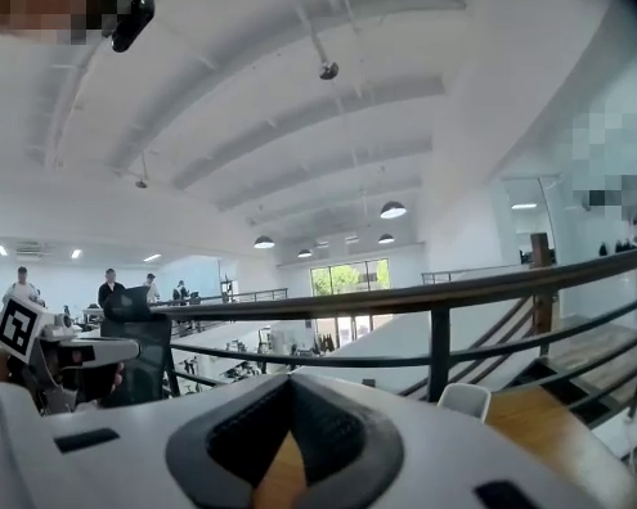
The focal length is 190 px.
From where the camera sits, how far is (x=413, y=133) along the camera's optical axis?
3.548 metres

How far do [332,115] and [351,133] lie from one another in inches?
28.81

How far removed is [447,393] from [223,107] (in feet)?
12.052

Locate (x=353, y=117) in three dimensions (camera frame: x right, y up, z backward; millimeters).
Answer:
(659, 2383, -3093)

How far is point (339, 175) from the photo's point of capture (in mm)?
4647

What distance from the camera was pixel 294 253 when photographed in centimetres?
642.2

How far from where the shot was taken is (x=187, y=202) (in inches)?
169.47

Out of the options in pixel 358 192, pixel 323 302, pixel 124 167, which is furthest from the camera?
pixel 358 192

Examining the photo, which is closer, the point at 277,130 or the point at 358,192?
the point at 277,130

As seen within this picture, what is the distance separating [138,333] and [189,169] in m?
4.143

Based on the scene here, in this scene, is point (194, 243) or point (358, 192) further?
point (358, 192)

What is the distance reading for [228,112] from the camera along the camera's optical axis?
2.524 meters

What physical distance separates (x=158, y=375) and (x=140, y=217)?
14.265 ft

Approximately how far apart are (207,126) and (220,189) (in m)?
2.089

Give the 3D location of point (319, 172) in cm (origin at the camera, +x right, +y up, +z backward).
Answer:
(6.0, 190.5, -443.5)

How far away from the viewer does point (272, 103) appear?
2595 mm

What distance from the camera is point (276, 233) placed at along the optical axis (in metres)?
6.474

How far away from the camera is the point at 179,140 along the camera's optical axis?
2680 mm

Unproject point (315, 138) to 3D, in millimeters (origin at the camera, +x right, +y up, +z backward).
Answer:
(2, 2237, -3511)

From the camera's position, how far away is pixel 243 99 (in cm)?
237.2

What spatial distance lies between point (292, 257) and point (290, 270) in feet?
1.484

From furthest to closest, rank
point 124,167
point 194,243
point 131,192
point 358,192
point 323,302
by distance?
point 358,192 → point 194,243 → point 131,192 → point 124,167 → point 323,302

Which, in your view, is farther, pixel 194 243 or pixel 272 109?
pixel 194 243
